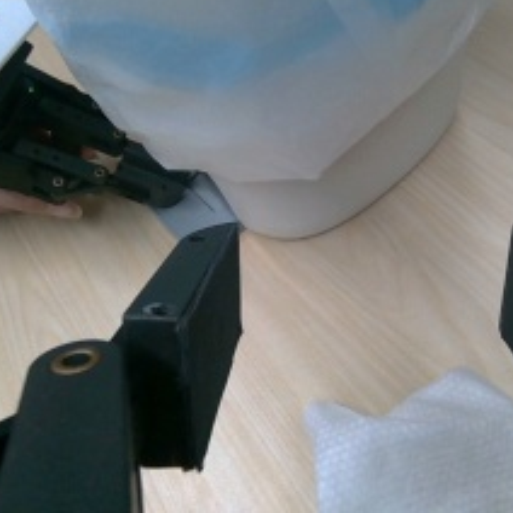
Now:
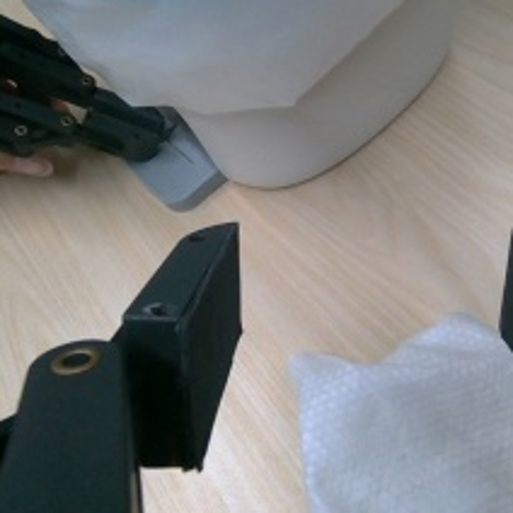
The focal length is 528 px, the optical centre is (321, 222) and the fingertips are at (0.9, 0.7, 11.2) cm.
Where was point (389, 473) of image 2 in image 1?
out of view
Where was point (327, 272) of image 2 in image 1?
[340, 323]
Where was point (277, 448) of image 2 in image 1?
[290, 491]
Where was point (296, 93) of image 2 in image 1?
[320, 167]
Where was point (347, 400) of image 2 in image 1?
[359, 452]
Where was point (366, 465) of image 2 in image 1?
[376, 511]
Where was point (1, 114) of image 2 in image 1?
[41, 167]
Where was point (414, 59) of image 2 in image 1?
[424, 124]
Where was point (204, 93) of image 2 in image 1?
[236, 164]
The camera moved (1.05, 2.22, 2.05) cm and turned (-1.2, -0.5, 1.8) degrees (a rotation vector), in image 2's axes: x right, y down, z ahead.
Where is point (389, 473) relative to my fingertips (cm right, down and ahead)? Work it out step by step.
In image 1: out of view, so can't triangulate
Depth ≈ 19.0 cm
Right of the camera = (x − centre x) × depth ÷ focal length = (389 − 321) × 19.0 ÷ 528 = 2.4 cm
Down from the camera = (y − centre y) × depth ÷ focal length = (473 − 222) × 19.0 ÷ 528 = 9.0 cm
From the fingertips = (right, down, depth) − fingertips = (2.4, 9.0, 19.0) − (0.9, 0.7, 11.2) = (1.5, 8.3, 7.8) cm
Would closing now pinch that exact spot? no
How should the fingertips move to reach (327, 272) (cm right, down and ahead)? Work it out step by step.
In image 1: (340, 323)
Lens distortion: small
With the camera's turn undone = (340, 323) rotated by (1.2, 0.5, -1.8) degrees = (348, 311)
Parallax in y = 311 − 272 = 39 px
Pixels from centre = 311 − 222 = 89 px
Depth = (focal length × move down − pixels from centre × move ahead) ÷ parallax = (528 × 2.22 − 89 × 2.05) ÷ 39 = (1172.16 − 182.45) ÷ 39 = 989.71 ÷ 39 = 25.4 cm
Right of the camera = (x − centre x) × depth ÷ focal length = (327 − 321) × 25.4 ÷ 528 = 0.3 cm
Down from the camera = (y − centre y) × depth ÷ focal length = (272 − 222) × 25.4 ÷ 528 = 2.4 cm
From the fingertips = (right, down, depth) − fingertips = (0.3, 2.4, 25.4) − (0.9, 0.7, 11.2) = (-0.6, 1.7, 14.2) cm
Would closing now pinch that exact spot? no
